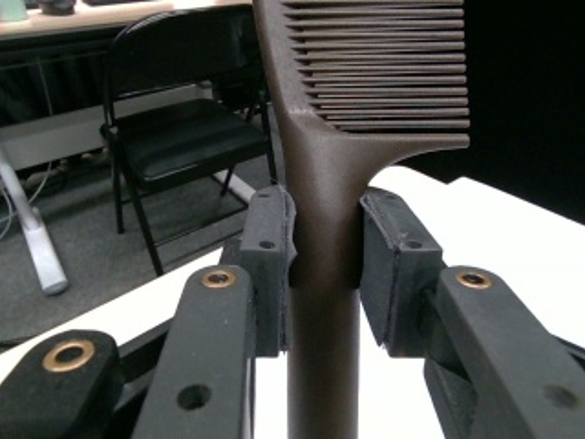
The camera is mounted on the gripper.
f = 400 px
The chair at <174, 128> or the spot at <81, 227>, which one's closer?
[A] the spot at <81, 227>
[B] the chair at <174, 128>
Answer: B
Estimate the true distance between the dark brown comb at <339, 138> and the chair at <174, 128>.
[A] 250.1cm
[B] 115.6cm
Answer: B
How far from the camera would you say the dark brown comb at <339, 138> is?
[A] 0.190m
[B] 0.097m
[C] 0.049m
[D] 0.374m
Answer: B
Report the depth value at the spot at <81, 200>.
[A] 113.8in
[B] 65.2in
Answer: B
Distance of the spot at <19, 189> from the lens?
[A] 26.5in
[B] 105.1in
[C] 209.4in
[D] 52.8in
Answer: D
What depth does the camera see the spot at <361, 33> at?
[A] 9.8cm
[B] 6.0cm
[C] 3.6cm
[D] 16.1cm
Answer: A
